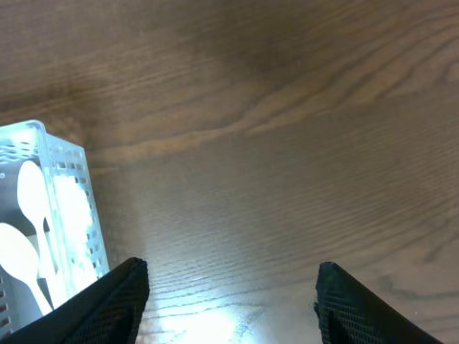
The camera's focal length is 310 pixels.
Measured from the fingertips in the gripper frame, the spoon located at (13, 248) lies 21.5 cm to the left, 12.5 cm down and 17.1 cm forward.
